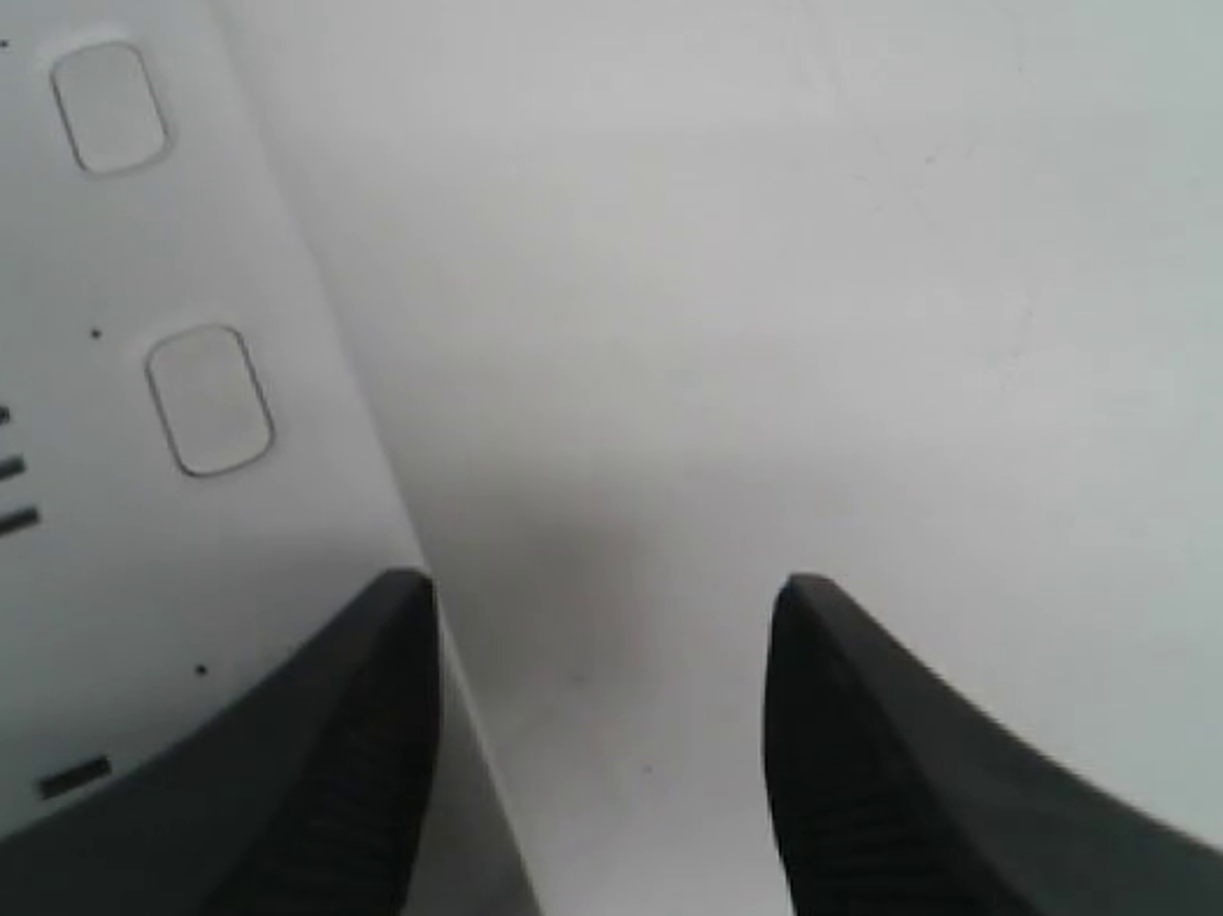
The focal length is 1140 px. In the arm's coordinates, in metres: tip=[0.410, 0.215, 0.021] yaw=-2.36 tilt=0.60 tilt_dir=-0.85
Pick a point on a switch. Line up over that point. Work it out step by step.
Switch: at (112, 117)
Going straight down, the gripper lands at: (582, 704)
Gap right in the picture ≈ -0.061 m
Gap up in the picture ≈ 0.070 m
Picture right, in the arm's axes = (cos(yaw), sin(yaw)) = (cos(-2.36), sin(-2.36)) = (-0.710, -0.704)
Picture up, in the arm's axes = (-sin(yaw), cos(yaw)) = (0.704, -0.710)
Move = gap right × picture right + gap up × picture up = -0.061 × (-0.710, -0.704) + 0.070 × (0.704, -0.710) = (0.093, -0.007) m
Goal = tip + move = (0.410, 0.215) + (0.093, -0.007) = (0.503, 0.208) m
Length of the move = √(0.093² + (-0.007)²) = 0.093 m
Lined up already (within 0.02 m)? 0.093 ≥ 0.02, so no
